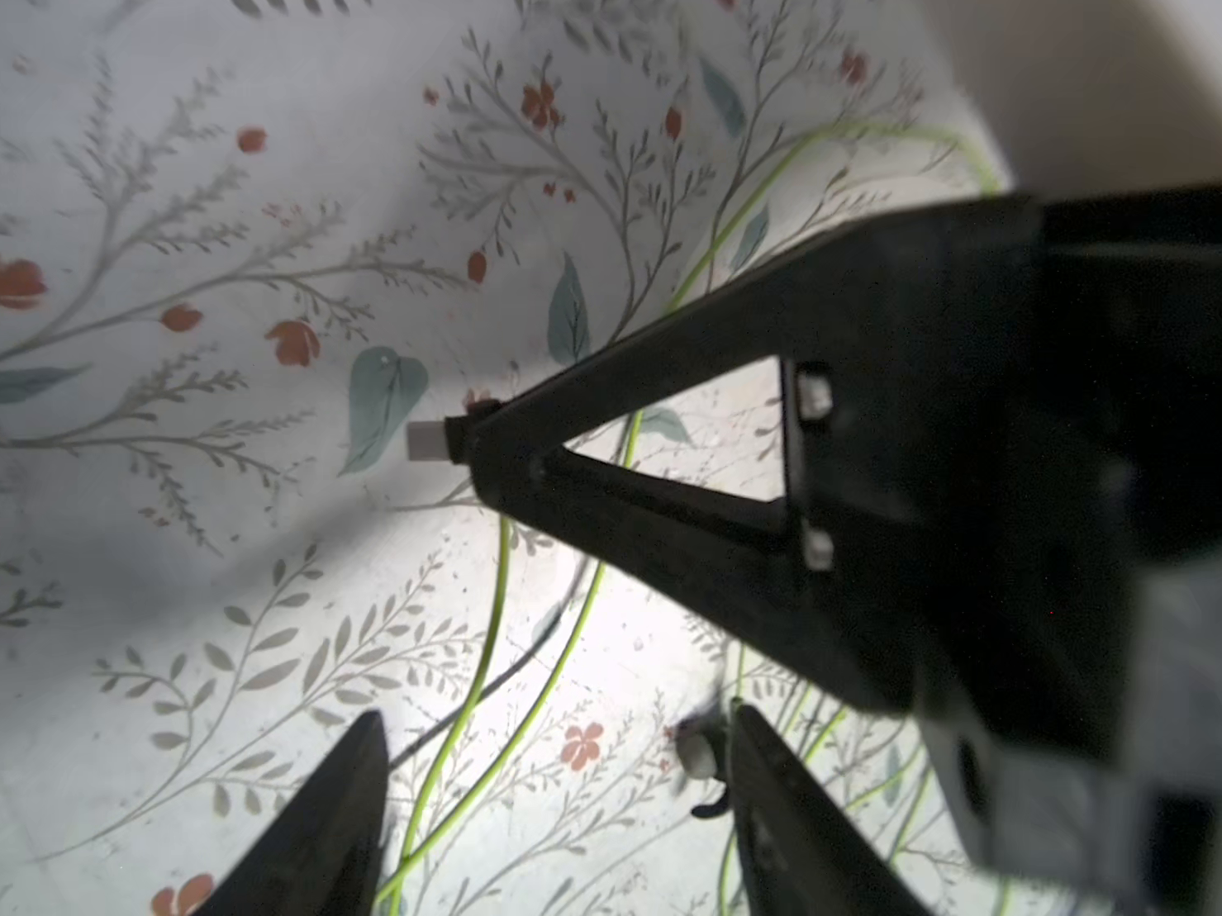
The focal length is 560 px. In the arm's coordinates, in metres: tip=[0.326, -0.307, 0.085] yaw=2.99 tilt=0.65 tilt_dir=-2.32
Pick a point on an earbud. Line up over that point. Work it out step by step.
Earbud: at (696, 752)
Spot straight below the gripper: (460, 624)
Offset right in the picture: about 0.078 m
Offset up in the picture: about -0.047 m
Picture right, in the arm's axes = (cos(yaw), sin(yaw)) = (cos(2.99), sin(2.99)) = (-0.989, 0.151)
Picture up, in the arm's axes = (-sin(yaw), cos(yaw)) = (-0.151, -0.989)
Move = offset right * picture right + offset up * picture up = 0.078 * (-0.989, 0.151) + (-0.047) * (-0.151, -0.989) = (-0.070, 0.058) m
New position = tip + move = (0.326, -0.307) + (-0.070, 0.058) = (0.256, -0.249) m
Length of the move = sqrt((-0.070)^2 + 0.058^2) = 0.091 m
Already lined up (within 0.02 m)? 0.091 >= 0.02, so no
